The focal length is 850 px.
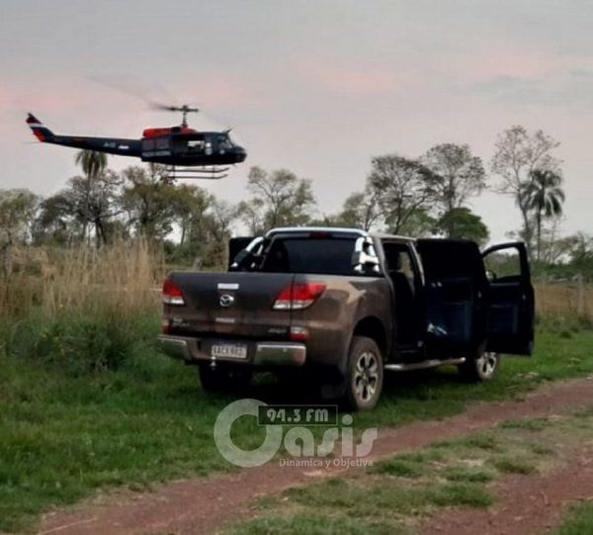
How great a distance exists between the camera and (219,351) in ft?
26.7

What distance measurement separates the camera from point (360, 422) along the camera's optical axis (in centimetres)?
793

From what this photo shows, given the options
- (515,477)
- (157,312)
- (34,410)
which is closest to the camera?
(515,477)

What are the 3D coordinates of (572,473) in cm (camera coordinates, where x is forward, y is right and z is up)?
(640, 209, -156)

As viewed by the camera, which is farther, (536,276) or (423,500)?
(536,276)

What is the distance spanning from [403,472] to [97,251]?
23.3 ft

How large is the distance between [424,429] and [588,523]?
3005 millimetres

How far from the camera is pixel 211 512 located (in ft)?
16.7

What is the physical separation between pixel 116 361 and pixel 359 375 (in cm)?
329

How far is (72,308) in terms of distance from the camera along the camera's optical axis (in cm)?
1112

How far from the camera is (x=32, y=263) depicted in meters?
11.8

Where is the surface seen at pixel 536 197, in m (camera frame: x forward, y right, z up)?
(45.56, 12.92, 3.78)

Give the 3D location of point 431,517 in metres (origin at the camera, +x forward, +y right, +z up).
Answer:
(5.08, 0.81, -1.50)

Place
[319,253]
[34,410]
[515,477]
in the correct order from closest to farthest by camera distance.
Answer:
[515,477] → [34,410] → [319,253]

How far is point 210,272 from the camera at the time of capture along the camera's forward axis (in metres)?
8.48

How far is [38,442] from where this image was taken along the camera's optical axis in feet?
20.9

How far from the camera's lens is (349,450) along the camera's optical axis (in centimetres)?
689

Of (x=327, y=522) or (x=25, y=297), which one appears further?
(x=25, y=297)

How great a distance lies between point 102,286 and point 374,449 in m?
5.50

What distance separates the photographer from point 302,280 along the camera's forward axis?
25.7ft

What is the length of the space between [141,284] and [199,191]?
37.0 meters

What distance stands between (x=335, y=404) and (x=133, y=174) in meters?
42.3

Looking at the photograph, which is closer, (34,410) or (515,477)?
(515,477)
